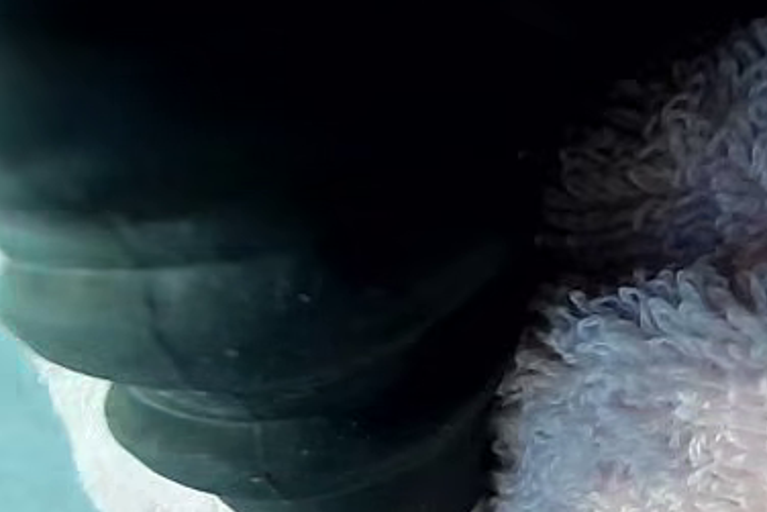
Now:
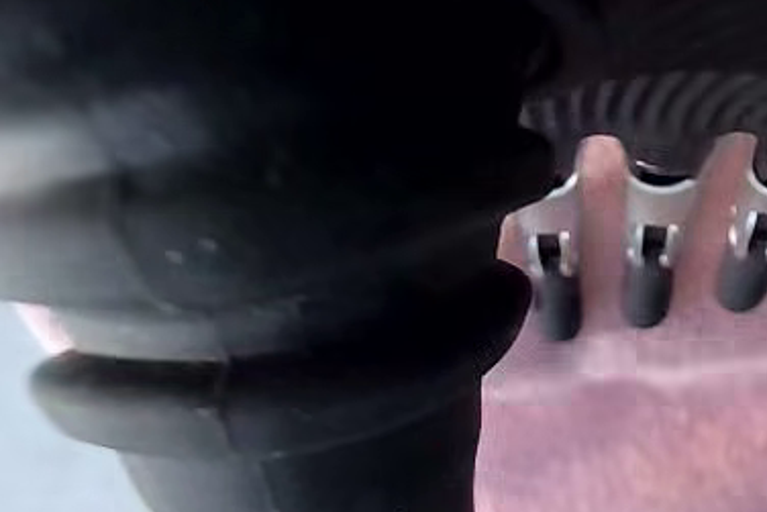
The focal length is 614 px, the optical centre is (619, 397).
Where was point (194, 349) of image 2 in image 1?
moved
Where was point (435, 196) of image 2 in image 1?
on the gripper
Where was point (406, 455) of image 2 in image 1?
on the gripper
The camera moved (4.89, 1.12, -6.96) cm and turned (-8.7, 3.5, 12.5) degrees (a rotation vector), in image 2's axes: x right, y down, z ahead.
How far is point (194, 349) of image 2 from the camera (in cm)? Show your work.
Match in image 1: it moved, so can't triangulate
Estimated depth ≈ 5.0 cm
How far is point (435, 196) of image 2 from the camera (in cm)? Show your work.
Match in image 1: it moves with the camera, so can't triangulate
Estimated depth ≈ 4.8 cm
